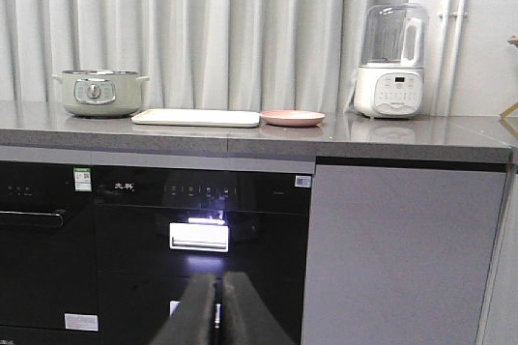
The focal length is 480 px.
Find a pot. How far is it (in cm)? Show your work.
Position in the image: (92, 93)
Edge pixels: (62, 93), (140, 93)
Span in pixels = 140 - 62 = 78 px
Real span ≈ 24.6 cm
Depth = focal length × real span / span in pixels = 480 × 24.6 / 78 = 151.4 cm
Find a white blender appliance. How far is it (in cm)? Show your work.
Position in the image: (390, 71)
Edge pixels: (386, 117), (394, 5)
Span in pixels = √((394 - 386)² + (117 - 5)²) = 112 px
Real span ≈ 36.0 cm
Depth = focal length × real span / span in pixels = 480 × 36.0 / 112 = 154.3 cm
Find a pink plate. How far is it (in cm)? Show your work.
Position in the image: (274, 117)
Edge pixels: (262, 118), (323, 118)
Span in pixels = 323 - 262 = 61 px
Real span ≈ 17.9 cm
Depth = focal length × real span / span in pixels = 480 × 17.9 / 61 = 140.9 cm
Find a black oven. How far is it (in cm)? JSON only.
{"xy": [4, 267], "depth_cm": 140.6}
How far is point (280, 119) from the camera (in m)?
1.40
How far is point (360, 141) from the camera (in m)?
1.21
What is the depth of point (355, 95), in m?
1.73
